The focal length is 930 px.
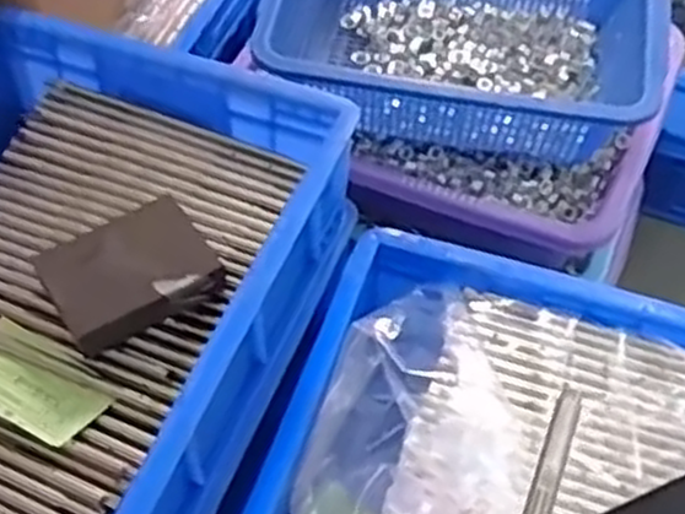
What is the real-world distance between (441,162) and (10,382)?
1.322 ft

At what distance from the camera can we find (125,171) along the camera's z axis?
63.1 cm

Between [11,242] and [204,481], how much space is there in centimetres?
19.9

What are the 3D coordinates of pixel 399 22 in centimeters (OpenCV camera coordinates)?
(4.9, -20.9, 83.4)

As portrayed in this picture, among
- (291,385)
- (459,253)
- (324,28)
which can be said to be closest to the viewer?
(291,385)

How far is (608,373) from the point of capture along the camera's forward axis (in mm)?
633

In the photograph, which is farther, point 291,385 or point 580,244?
point 580,244

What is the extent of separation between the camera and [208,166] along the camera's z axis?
64.9 centimetres

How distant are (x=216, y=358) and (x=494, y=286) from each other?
257mm

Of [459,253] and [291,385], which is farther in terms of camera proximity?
[459,253]

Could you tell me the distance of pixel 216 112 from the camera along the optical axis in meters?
0.669

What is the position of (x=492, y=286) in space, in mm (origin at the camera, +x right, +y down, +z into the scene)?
(107, 21, 681)

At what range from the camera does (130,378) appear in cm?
54.4

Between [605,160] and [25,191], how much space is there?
0.473 m

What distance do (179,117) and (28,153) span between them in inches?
4.59

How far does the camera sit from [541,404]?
611 millimetres

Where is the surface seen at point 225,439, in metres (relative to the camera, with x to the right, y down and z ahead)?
(-0.074, 0.114, 0.571)

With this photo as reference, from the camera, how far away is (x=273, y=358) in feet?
1.991

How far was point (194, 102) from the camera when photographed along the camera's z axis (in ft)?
2.185

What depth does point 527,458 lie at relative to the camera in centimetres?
60.0

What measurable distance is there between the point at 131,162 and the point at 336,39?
27.7 cm

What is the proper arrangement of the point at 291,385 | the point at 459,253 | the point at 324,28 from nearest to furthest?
the point at 291,385 < the point at 459,253 < the point at 324,28
